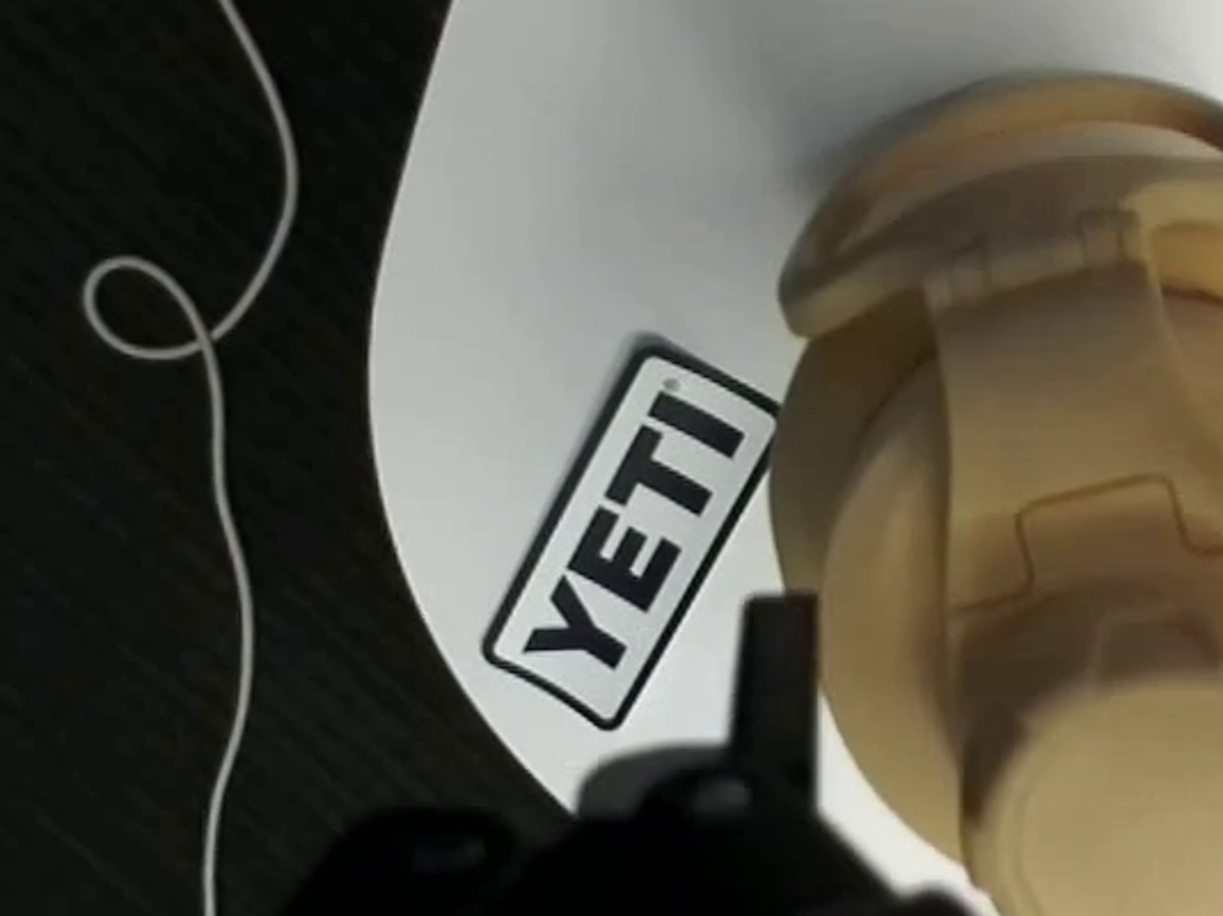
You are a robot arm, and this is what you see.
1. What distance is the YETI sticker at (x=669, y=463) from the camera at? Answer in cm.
Roughly 43.4 centimeters
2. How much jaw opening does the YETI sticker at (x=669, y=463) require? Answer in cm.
Roughly 4.4 centimeters
